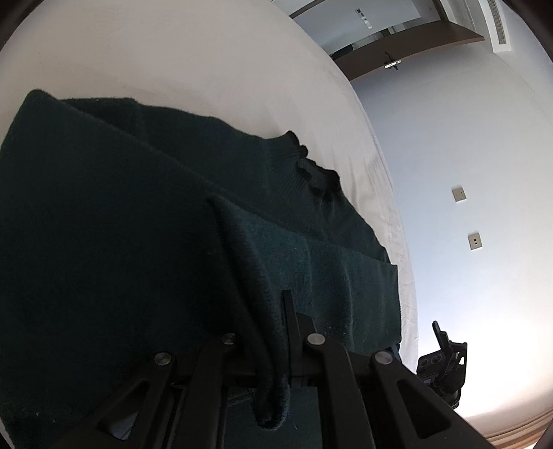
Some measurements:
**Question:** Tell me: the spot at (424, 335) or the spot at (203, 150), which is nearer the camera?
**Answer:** spot at (203, 150)

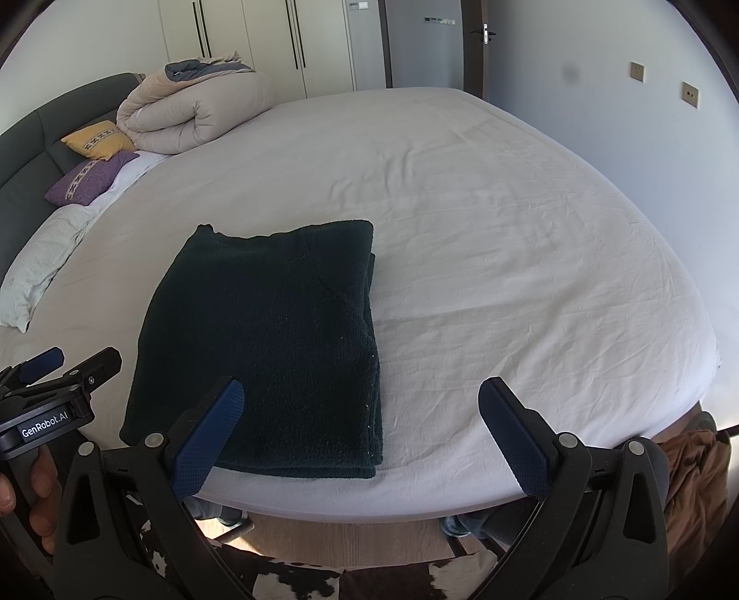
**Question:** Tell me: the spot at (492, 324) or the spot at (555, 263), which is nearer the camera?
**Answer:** spot at (492, 324)

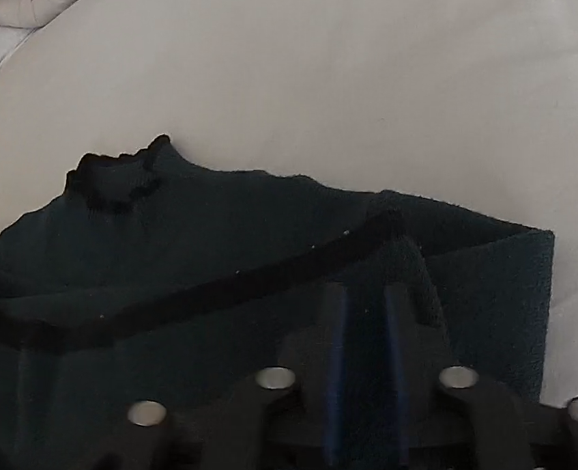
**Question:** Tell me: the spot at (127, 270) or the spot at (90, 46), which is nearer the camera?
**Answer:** spot at (127, 270)

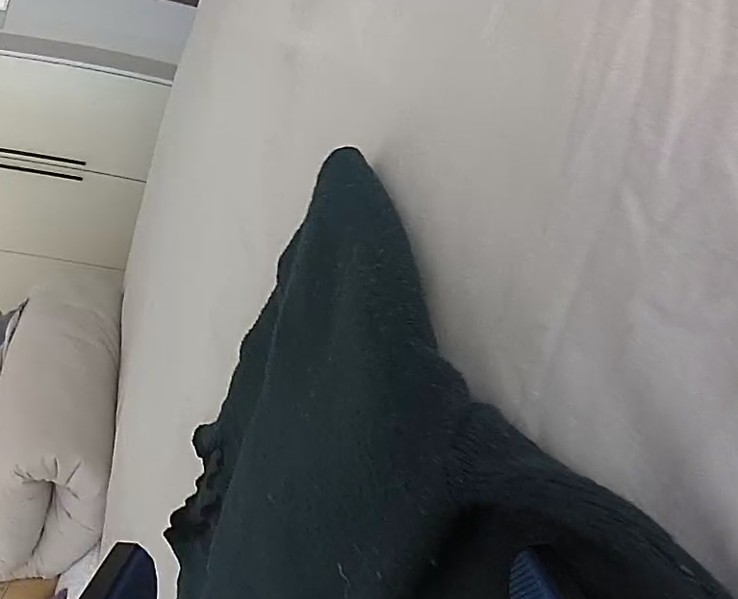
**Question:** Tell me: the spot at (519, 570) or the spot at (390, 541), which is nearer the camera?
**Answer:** spot at (519, 570)

